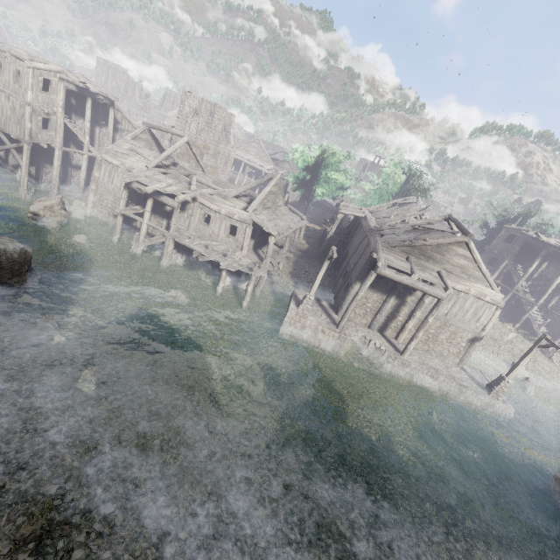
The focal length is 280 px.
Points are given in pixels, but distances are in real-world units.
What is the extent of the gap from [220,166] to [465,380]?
120 ft

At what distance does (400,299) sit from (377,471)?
11.2 meters

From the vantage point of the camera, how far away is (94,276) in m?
17.2

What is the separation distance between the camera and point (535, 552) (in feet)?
35.6

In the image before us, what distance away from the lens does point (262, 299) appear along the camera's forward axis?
70.4 ft

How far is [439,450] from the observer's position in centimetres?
1406

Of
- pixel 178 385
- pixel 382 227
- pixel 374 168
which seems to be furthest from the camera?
pixel 374 168

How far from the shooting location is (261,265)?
66.3ft

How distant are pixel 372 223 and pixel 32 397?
2381 cm

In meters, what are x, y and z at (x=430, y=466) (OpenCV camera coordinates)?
(6.90, 8.59, 12.88)

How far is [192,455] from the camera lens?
966 cm

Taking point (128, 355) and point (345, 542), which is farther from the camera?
point (128, 355)

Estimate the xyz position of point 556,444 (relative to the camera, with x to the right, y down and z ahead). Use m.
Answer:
(17.37, 10.35, 17.56)

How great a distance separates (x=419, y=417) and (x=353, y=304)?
7292 millimetres

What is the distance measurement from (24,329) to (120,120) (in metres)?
27.2

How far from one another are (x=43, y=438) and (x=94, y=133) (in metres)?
30.6

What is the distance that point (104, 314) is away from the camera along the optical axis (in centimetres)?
1465

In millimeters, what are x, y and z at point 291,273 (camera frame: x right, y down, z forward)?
(1109, -616, 26297)

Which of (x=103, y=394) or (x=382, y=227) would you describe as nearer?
(x=103, y=394)

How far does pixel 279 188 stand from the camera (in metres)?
24.7

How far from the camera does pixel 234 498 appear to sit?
8.90 metres

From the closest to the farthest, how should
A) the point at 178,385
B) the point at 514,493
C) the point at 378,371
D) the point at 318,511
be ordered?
the point at 318,511
the point at 178,385
the point at 514,493
the point at 378,371

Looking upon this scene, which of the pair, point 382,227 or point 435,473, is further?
point 382,227
